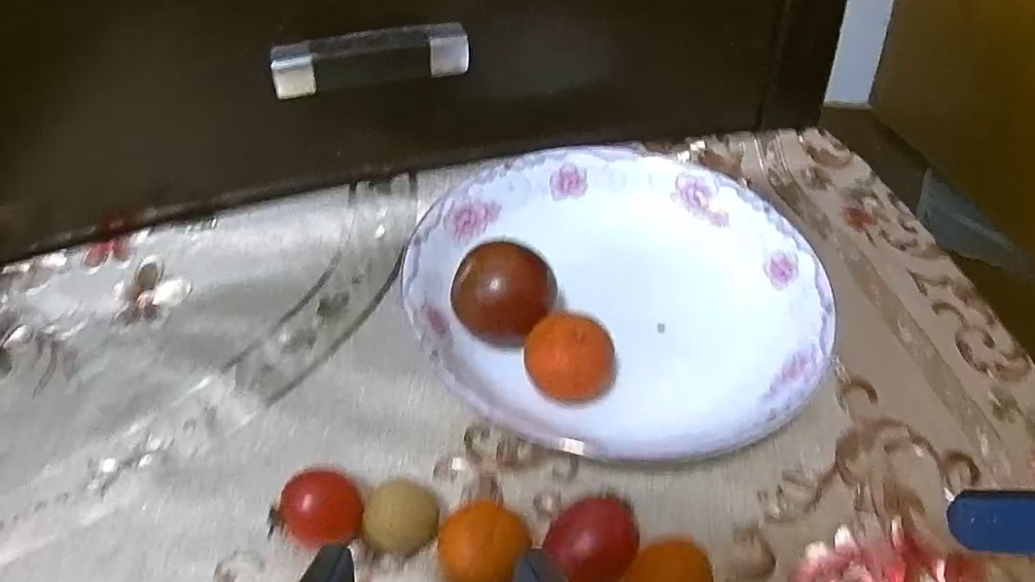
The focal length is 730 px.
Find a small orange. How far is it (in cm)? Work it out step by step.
Location: (569, 355)
Opposite edges: (523, 358), (616, 358)
Apparent span = 616 - 523 = 93 px
Physical span ≈ 3.4 cm
Depth = focal length · physical span / apparent span = 730 · 3.4 / 93 = 26.7 cm
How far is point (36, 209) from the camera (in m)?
0.328
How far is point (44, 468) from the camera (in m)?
0.270
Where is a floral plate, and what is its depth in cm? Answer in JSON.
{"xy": [741, 264], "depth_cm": 30.6}
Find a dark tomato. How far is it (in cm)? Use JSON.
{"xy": [502, 291], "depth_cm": 27.0}
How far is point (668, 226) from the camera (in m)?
0.328
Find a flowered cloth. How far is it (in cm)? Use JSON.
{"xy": [59, 419], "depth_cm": 28.6}
